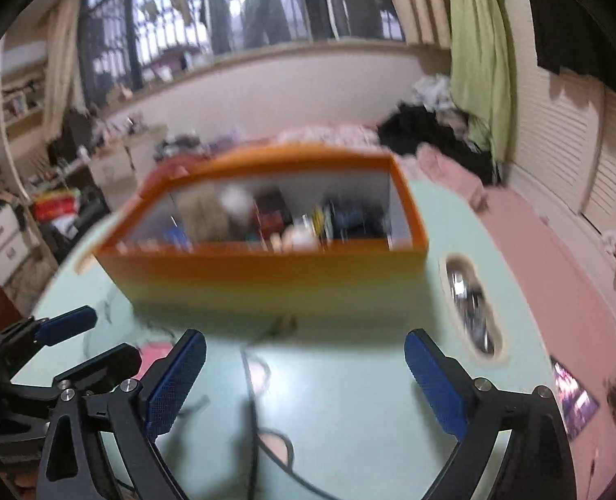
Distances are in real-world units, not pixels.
**Question:** Pixel (478,158) from pixel (251,320), distance?
**Answer:** 1.059 meters.

**Question:** Find the distance between pixel (368,341) and the camera.
**Answer:** 0.152 meters.

**Question:** please estimate depth for pixel (161,103)
**Answer:** 1.237 meters.

